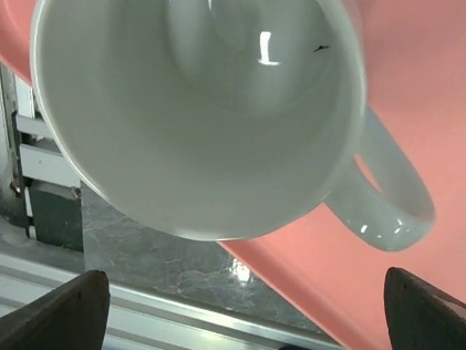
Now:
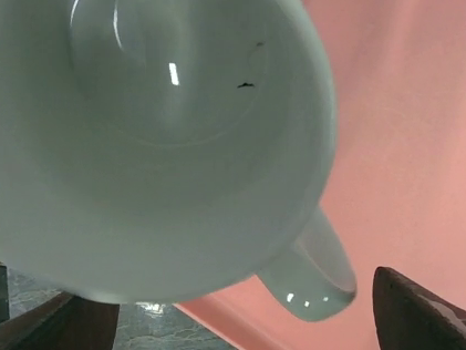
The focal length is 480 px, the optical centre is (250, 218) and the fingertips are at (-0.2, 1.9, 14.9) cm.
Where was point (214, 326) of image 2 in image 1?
[256, 269]
